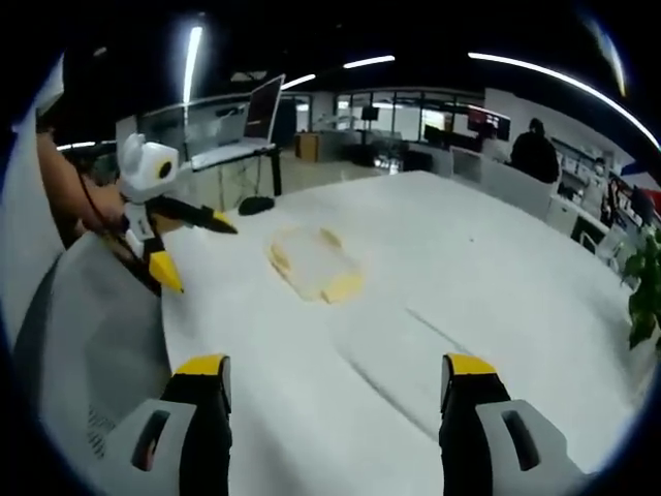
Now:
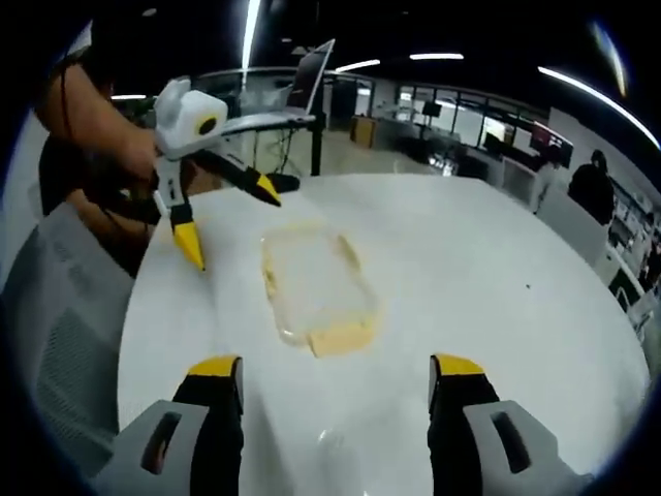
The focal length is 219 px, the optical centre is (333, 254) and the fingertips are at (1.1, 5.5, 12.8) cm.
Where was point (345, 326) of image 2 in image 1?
[342, 281]
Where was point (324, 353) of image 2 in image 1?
[334, 299]
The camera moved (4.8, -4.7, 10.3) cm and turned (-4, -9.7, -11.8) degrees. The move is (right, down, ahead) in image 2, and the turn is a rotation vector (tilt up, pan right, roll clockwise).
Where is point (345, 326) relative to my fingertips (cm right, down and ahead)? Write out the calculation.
In image 1: (342, 281)
Lens distortion: small
Without the rotation = (342, 281) rotated by (4, 9.7, 11.8) degrees = (375, 271)
Disparity in y = 271 − 326 = -55 px
Pixels from centre = 271 − 254 = 17 px
Depth = (focal length × move down − pixels from centre × move ahead) ÷ disparity = (219 × (-4.7) − 17 × 10.3) ÷ (-55) = (-1029.3 − 175.1) ÷ (-55) = -1204.4 ÷ (-55) = 21.9 cm
Right of the camera ≈ 1.3 cm
Down from the camera ≈ 7.4 cm
From the fingertips = (right, down, depth) − fingertips = (1.3, 7.4, 21.9) − (1.1, 5.5, 12.8) = (0.2, 1.9, 9.1) cm
Would the fingertips close on that exact spot? no
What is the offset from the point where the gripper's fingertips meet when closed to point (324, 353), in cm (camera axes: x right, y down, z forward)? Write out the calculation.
In image 1: (334, 299)
Lens distortion: too large to triangulate
Estimated depth ≈ 18.7 cm
Right of the camera ≈ -0.8 cm
Down from the camera ≈ 9.1 cm
From the fingertips = (right, down, depth) − fingertips = (-0.8, 9.1, 18.7) − (1.1, 5.5, 12.8) = (-1.9, 3.6, 5.9) cm
Would the fingertips close on that exact spot? no
